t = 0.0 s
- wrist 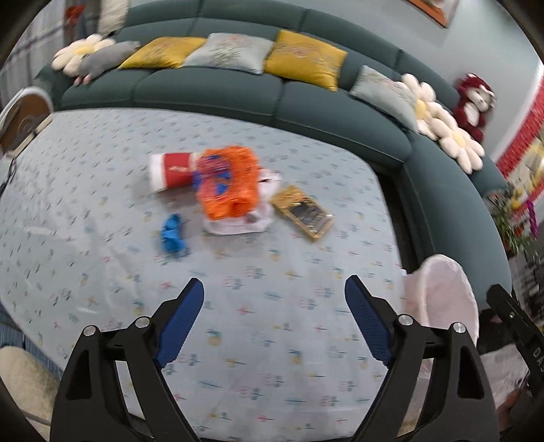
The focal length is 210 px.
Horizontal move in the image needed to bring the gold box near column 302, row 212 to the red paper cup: left.
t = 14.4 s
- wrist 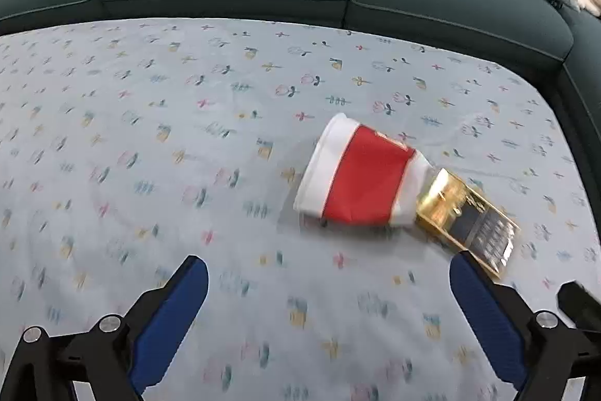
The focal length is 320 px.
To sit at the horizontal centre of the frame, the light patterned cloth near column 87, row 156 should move right.
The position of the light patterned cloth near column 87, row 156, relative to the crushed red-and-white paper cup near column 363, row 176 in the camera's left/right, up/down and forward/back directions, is 0.24 meters left, 0.02 meters up and 0.01 meters forward.
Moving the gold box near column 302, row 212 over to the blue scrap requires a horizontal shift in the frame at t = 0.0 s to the left.
